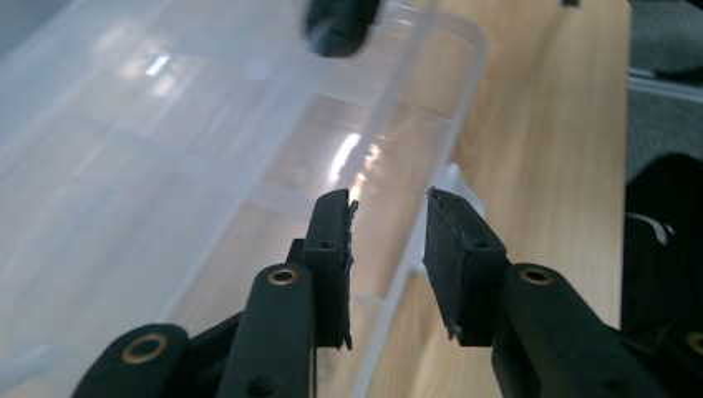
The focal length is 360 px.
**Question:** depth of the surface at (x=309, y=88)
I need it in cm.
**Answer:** 39.2 cm.

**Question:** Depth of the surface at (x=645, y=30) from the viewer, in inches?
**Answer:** 52.1 in.

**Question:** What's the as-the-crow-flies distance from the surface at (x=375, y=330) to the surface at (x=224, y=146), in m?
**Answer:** 0.230 m.

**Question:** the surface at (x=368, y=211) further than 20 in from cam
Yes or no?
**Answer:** No.

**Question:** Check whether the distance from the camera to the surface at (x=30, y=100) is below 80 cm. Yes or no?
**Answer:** Yes.

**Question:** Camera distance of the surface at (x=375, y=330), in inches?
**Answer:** 10.5 in.

